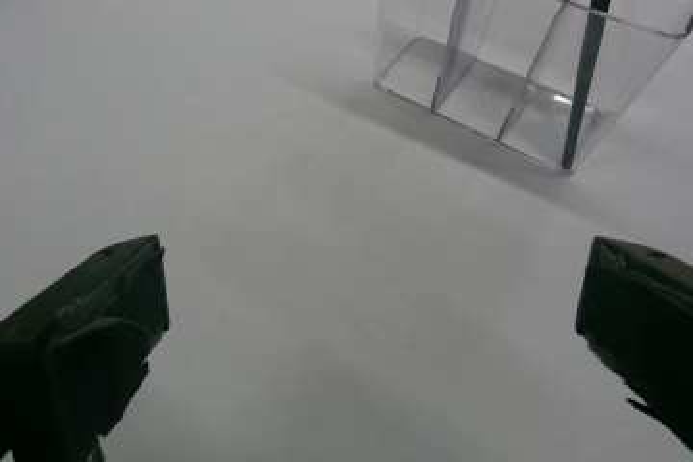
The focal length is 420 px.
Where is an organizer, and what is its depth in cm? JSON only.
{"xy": [530, 70], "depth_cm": 19.1}
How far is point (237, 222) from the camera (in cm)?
21.9
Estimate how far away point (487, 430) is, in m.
0.170
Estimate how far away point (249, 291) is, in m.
0.201
